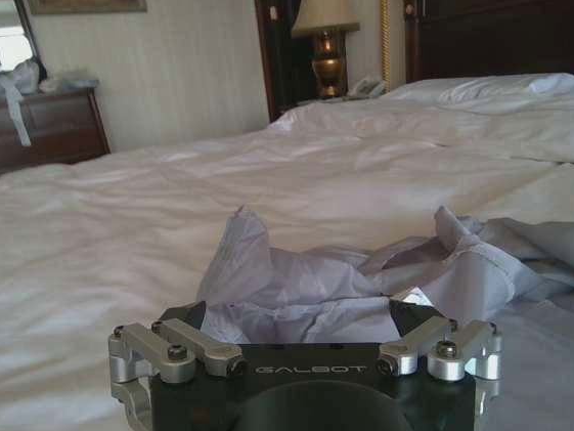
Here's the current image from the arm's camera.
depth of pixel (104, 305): 0.47 m
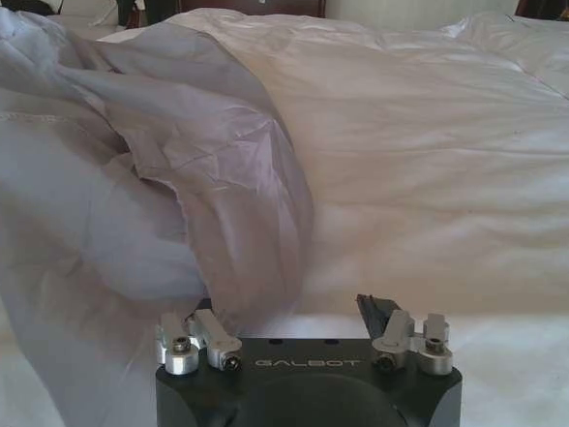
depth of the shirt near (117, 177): 0.24 m
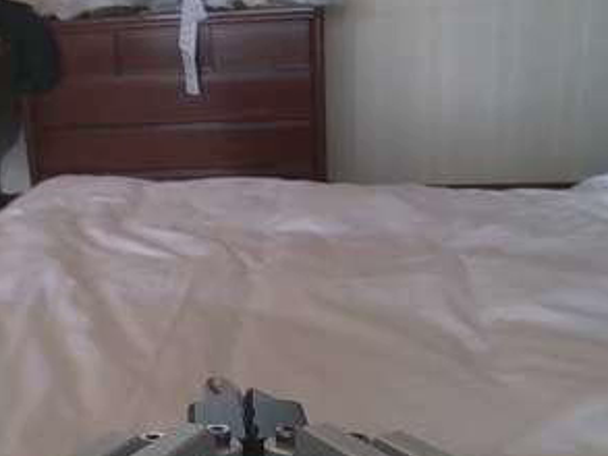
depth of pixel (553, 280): 1.10 m
